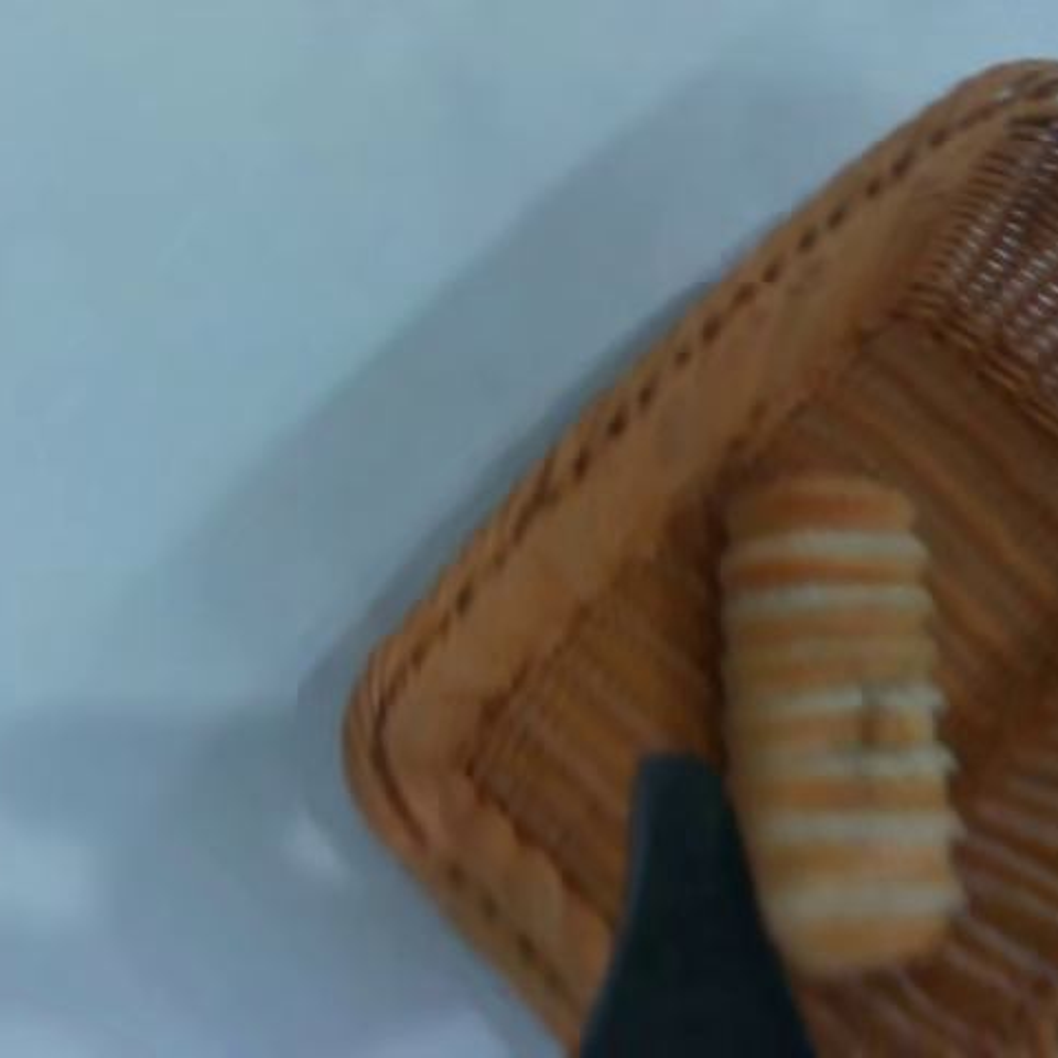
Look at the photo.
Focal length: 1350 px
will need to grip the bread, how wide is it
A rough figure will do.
6 centimetres.
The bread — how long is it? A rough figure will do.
14 centimetres.
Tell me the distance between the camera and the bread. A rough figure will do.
38 centimetres.
